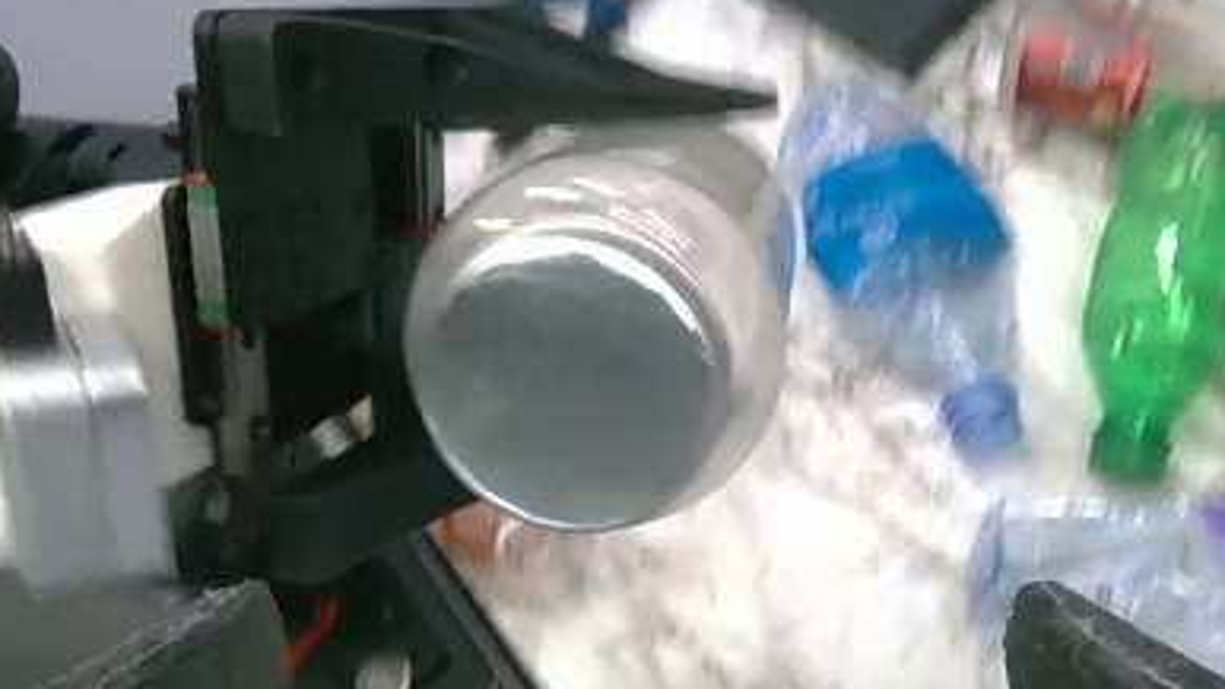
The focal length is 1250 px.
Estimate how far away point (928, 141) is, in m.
0.577
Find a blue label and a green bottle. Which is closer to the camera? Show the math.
Blue label: pixel (899, 217), depth ≈ 55.4 cm
Green bottle: pixel (1194, 163), depth ≈ 49.2 cm
Comparison: 49.2 < 55.4
Closer: green bottle
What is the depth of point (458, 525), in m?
0.619
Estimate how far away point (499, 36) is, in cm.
28.2
